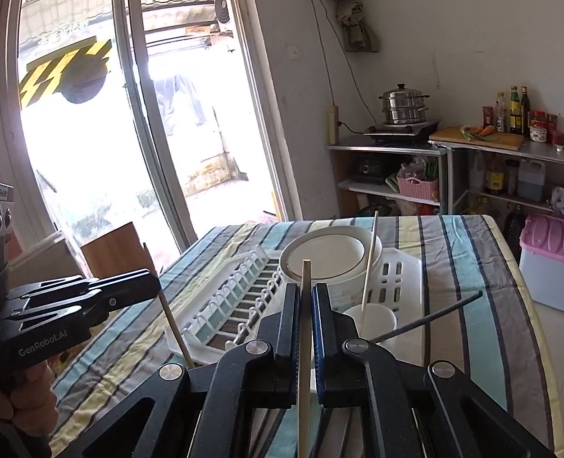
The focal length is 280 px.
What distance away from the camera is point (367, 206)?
1.79m

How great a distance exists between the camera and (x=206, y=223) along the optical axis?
2640 mm

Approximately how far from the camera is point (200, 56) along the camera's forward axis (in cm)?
273.3

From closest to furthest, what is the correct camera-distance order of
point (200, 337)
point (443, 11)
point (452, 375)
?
point (452, 375) < point (200, 337) < point (443, 11)

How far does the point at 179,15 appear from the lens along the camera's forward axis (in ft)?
7.41

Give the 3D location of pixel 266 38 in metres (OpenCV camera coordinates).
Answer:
(-0.100, -0.998, 1.206)

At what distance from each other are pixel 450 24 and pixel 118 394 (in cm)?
196.9

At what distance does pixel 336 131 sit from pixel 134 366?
152.5cm

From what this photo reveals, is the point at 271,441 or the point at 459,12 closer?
the point at 271,441

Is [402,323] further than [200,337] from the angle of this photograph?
No

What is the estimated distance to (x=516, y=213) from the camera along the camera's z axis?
1120 millimetres

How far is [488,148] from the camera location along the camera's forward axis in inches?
34.02

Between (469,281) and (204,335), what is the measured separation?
1.390 ft

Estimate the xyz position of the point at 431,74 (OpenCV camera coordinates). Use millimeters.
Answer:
(873, -921, 1285)

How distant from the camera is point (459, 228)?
0.49m

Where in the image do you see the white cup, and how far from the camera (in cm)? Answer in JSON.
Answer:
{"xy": [371, 322], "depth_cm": 29.1}

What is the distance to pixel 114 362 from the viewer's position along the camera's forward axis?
0.38m

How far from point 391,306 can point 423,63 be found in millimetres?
1592
